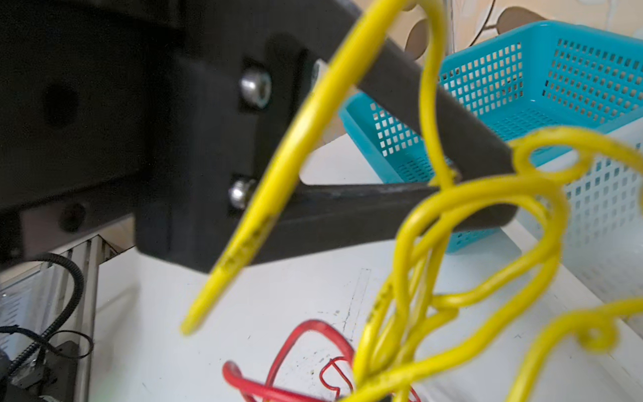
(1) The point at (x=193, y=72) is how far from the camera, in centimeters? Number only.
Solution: 6.7
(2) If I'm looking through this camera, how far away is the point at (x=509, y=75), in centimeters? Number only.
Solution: 49.9
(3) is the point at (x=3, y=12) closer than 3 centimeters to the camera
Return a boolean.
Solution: False
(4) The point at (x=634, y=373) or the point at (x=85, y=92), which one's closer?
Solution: point at (x=85, y=92)
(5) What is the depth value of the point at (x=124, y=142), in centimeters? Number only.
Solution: 6.8
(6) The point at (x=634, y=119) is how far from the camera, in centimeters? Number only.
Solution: 27.1
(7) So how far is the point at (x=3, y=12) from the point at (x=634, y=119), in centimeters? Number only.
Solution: 39.1
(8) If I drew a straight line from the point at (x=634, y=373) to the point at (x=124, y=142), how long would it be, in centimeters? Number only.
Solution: 23.5
